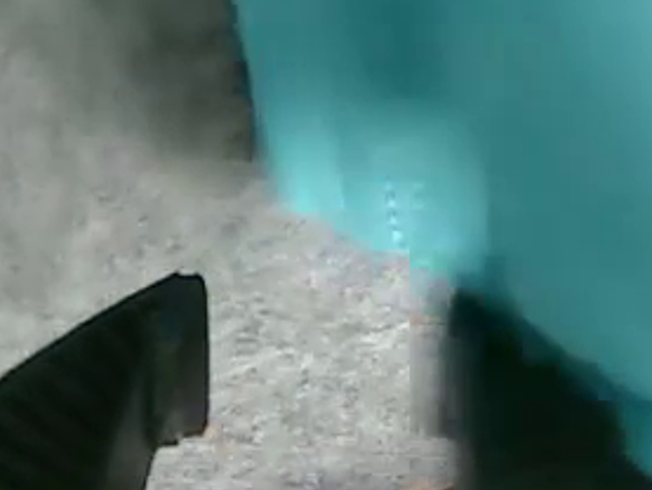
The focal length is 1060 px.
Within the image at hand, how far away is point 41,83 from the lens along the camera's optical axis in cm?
11.5

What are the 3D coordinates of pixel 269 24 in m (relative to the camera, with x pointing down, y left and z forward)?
(-0.024, 0.006, 0.112)

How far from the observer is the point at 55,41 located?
4.34 inches

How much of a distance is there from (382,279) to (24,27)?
0.07 m

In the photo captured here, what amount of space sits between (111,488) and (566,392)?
0.05m

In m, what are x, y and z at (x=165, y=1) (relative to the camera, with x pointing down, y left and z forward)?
(-0.026, 0.017, 0.109)

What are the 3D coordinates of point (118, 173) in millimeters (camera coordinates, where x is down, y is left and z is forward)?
(-9, 25, 128)

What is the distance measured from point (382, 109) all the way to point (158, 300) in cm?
3.5

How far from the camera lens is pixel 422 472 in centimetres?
20.5

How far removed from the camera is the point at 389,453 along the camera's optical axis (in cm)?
19.7

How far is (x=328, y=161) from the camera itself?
128 millimetres

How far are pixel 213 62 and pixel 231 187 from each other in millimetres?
21

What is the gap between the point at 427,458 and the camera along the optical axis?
0.660 feet

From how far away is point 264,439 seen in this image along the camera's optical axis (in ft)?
0.61

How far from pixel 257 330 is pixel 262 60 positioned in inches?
2.15

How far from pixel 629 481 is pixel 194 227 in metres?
0.06

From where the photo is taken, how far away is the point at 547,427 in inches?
4.23

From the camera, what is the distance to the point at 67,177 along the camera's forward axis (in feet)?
0.42
